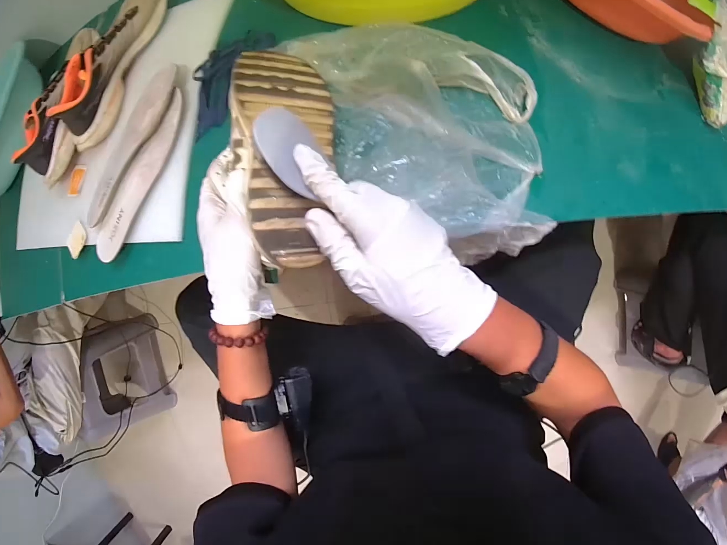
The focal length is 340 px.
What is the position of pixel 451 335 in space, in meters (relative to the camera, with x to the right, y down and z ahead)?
(0.062, 0.045, 0.231)

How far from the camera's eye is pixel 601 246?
982mm

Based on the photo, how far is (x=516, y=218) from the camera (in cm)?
31.4

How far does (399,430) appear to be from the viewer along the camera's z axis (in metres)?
0.406

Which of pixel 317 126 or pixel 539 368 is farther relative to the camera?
pixel 317 126

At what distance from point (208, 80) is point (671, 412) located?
1818 millimetres

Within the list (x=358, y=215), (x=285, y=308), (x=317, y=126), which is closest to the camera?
(x=358, y=215)

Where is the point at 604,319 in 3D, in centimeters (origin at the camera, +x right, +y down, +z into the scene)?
(89.6, 17.7, 101.9)

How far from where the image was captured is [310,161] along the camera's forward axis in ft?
0.764

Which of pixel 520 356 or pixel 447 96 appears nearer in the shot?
pixel 520 356

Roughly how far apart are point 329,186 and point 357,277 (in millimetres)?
67

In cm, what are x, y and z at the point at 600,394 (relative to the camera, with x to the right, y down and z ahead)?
(22.7, 12.1, 25.3)

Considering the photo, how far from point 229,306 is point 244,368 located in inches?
2.33

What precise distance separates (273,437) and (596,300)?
1.206 metres

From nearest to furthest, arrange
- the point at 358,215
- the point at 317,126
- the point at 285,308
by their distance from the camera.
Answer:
the point at 358,215, the point at 317,126, the point at 285,308

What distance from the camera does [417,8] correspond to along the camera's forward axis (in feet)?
0.955

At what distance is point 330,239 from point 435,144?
0.160 metres

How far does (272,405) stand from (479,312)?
229 mm

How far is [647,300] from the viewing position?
0.738m

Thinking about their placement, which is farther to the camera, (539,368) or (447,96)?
(447,96)

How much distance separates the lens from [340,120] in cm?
32.8

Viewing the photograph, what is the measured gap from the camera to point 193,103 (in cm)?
33.1

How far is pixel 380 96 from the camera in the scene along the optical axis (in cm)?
31.8
